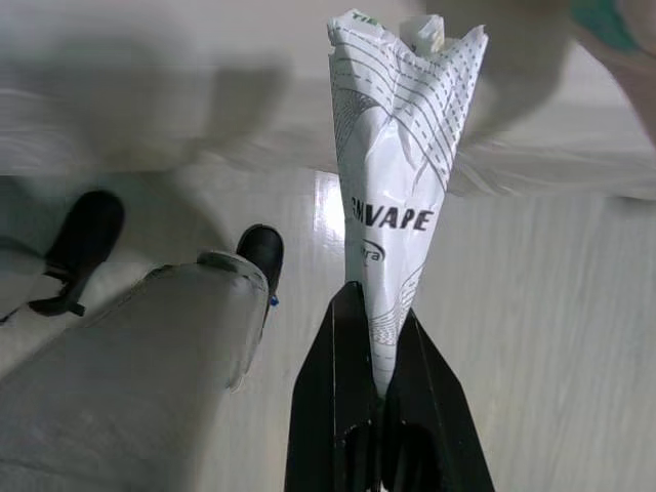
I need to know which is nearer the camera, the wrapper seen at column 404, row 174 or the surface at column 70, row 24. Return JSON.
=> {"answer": "wrapper seen at column 404, row 174"}
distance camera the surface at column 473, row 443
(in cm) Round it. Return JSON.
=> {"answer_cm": 6}
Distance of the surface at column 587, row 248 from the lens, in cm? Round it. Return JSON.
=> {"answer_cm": 74}
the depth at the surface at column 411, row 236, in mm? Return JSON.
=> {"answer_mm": 71}
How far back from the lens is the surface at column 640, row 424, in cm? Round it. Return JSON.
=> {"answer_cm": 85}
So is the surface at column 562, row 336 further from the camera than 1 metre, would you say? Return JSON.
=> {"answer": false}
